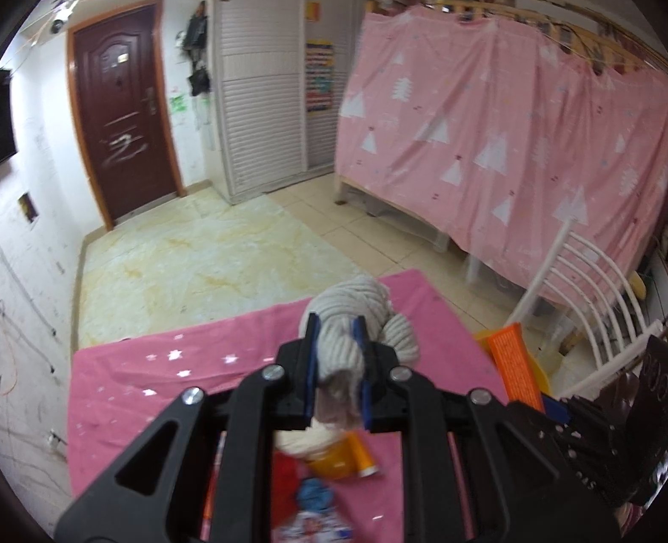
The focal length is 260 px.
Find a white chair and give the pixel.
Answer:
[587,292]

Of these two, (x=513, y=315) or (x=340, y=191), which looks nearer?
(x=513, y=315)

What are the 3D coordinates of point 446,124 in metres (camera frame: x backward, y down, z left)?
(-1.170, -0.793, -0.613)

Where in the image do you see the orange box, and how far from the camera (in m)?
(513, 364), 0.154 m

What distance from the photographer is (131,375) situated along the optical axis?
0.244m

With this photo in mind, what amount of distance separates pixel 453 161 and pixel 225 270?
145.9 cm

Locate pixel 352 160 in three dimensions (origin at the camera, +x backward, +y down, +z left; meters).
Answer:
(-1.719, -0.774, -0.132)

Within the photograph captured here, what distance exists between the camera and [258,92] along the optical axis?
1.594 metres

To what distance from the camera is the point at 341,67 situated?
1.922m

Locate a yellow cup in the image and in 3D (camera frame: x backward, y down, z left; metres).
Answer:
[332,462], at (-0.180, 0.163, 0.002)

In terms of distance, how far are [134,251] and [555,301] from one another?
276.9cm

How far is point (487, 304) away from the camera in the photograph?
1.323m

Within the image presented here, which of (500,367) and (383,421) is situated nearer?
(383,421)

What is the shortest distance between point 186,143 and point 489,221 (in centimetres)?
249.1

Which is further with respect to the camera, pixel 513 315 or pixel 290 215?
pixel 290 215

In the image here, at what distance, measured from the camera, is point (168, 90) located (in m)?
1.506

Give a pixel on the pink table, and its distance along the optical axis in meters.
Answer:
(170, 377), 0.255 meters

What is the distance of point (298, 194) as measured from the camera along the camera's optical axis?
7.156ft

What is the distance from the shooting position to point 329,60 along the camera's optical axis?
1800 millimetres

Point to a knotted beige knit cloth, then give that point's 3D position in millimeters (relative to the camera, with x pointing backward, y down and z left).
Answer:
(352, 296), at (-140, 14, -10)

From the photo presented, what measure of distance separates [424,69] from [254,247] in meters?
1.531

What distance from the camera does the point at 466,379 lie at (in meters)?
0.268
